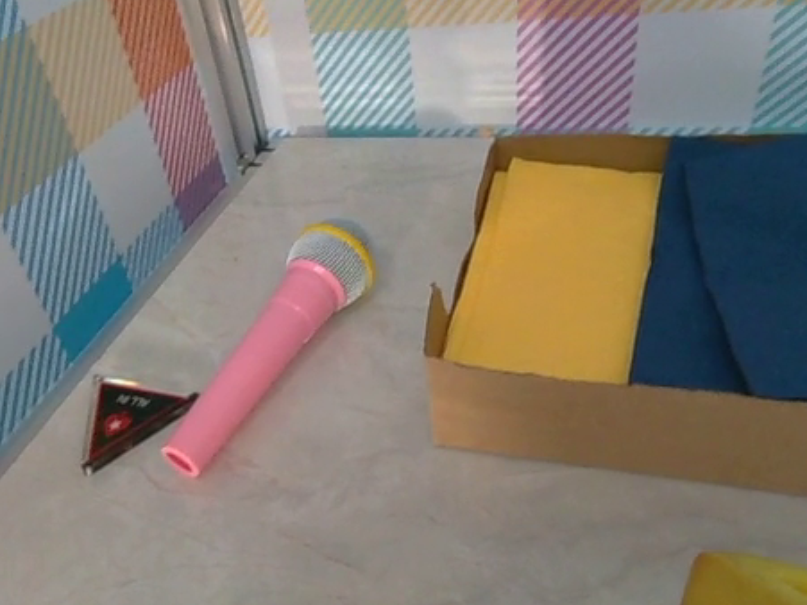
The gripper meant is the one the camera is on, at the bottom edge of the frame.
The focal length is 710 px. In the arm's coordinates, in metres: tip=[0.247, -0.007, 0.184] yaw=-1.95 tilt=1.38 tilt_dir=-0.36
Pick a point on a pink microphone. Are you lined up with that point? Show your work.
Pink microphone: pixel (271, 348)
Spot straight below the gripper: below the image
Offset right in the image ≈ -0.046 m
Offset up in the image ≈ 0.234 m
Image right, in the arm's axes = (cos(yaw), sin(yaw)) = (cos(-1.95), sin(-1.95)) = (-0.370, -0.929)
Image up, in the arm's axes = (-sin(yaw), cos(yaw)) = (0.929, -0.370)
Move = offset right × image right + offset up × image up = -0.046 × (-0.370, -0.929) + 0.234 × (0.929, -0.370) = (0.234, -0.044) m
New position = tip + move = (0.247, -0.007) + (0.234, -0.044) = (0.481, -0.051) m
Distance to move = √(0.234² + (-0.044)²) = 0.238 m
Lined up (within 0.02 m)? 0.238 ≥ 0.02, so no
